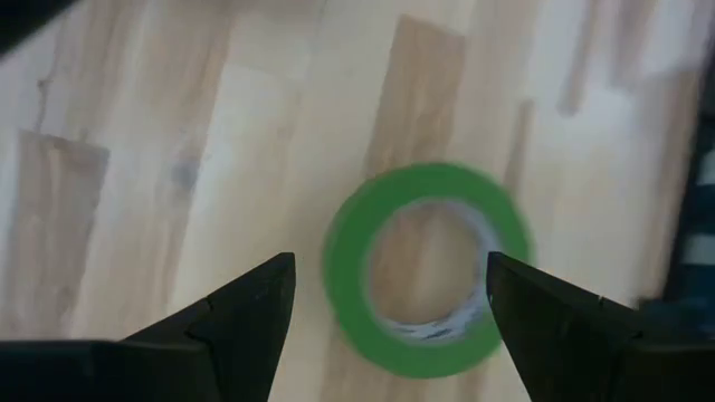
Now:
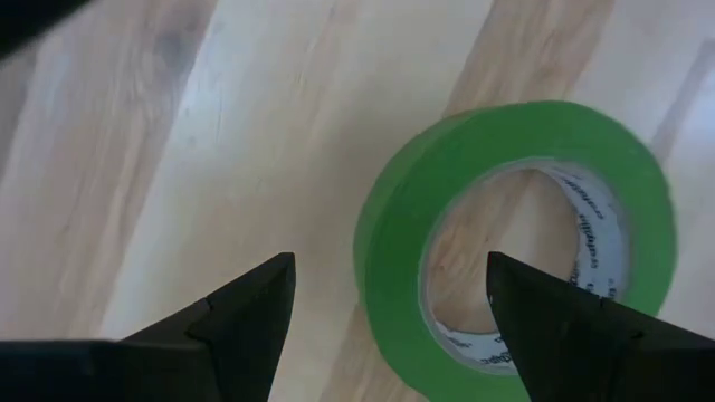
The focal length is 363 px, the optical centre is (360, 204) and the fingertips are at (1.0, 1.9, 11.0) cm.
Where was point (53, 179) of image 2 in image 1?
[115, 272]
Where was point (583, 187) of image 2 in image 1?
[468, 218]
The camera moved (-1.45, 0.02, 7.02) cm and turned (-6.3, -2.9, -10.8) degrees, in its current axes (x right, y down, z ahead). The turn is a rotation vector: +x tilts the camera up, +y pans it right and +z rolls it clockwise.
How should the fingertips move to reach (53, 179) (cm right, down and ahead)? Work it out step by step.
Match in image 1: (115, 272)
Lens distortion: small
Corrected for the turn = (115, 272) rotated by (6.3, 2.9, 10.8) degrees = (138, 187)
Parallax in x = 138 − 53 = 85 px
Pixels from centre = 138 − 360 = -222 px
Depth = (focal length × move right − pixels from centre × move ahead) ÷ parallax = (363 × (-1.45) − (-222) × 7.02) ÷ 85 = (-526.35 − (-1558.44)) ÷ 85 = 1032.09 ÷ 85 = 12.1 cm
Right of the camera ≈ -10.4 cm
Down from the camera ≈ -0.9 cm
From the fingertips = (right, down, depth) − fingertips = (-10.4, -0.9, 12.1) − (1.0, 1.9, 11.0) = (-11.4, -2.8, 1.1) cm
Would the fingertips close on that exact spot? no
